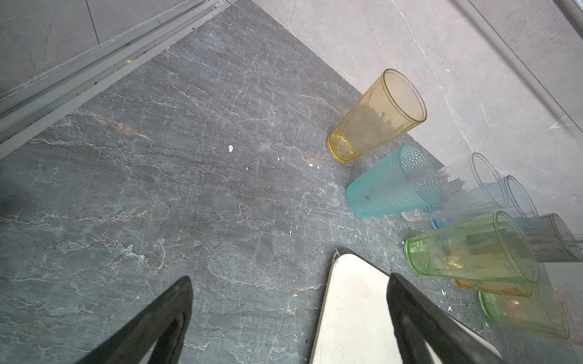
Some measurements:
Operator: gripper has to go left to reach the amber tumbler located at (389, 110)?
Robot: No.
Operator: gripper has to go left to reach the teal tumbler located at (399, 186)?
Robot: No.
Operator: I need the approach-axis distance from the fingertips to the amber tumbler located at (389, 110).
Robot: About 207 millimetres.
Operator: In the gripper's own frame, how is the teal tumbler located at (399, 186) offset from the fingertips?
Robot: 135 millimetres right, then 39 millimetres down, then 158 millimetres forward.
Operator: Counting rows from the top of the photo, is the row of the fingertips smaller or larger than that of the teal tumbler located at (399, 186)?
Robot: Larger.
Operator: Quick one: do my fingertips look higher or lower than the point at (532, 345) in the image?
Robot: Higher.
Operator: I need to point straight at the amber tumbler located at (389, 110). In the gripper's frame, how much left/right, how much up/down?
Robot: 127 millimetres right, then 38 millimetres up.
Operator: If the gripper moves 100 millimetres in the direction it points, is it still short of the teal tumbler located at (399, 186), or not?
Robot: Yes.
